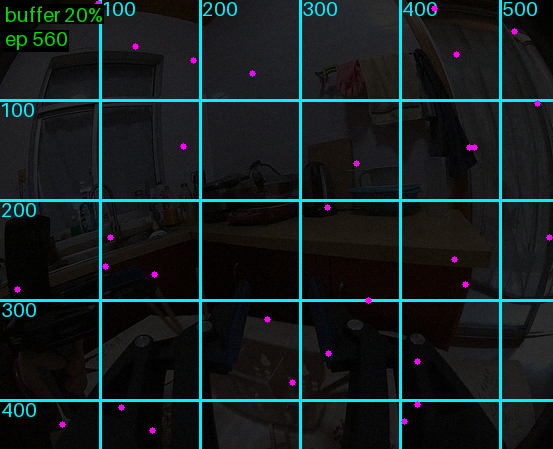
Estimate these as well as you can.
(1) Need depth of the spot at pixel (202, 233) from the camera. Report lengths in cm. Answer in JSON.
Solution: {"answer_cm": 90.1}
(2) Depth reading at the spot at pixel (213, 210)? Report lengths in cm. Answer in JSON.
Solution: {"answer_cm": 108.7}
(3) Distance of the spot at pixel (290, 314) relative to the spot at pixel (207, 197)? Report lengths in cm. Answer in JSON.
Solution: {"answer_cm": 74.8}
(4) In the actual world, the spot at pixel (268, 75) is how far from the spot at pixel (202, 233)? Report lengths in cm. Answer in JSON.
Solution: {"answer_cm": 108.7}
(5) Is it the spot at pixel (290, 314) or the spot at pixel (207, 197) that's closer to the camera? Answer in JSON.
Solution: {"answer": "spot at pixel (290, 314)"}
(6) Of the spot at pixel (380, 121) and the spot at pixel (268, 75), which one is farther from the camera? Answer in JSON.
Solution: {"answer": "spot at pixel (268, 75)"}
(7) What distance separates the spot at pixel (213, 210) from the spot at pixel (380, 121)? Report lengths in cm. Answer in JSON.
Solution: {"answer_cm": 93.0}
